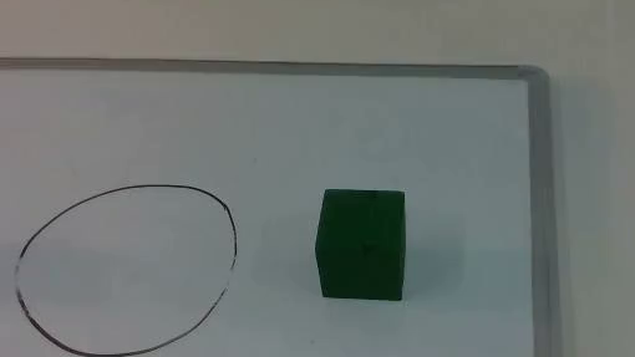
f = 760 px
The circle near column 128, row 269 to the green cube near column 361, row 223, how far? 16.5 cm
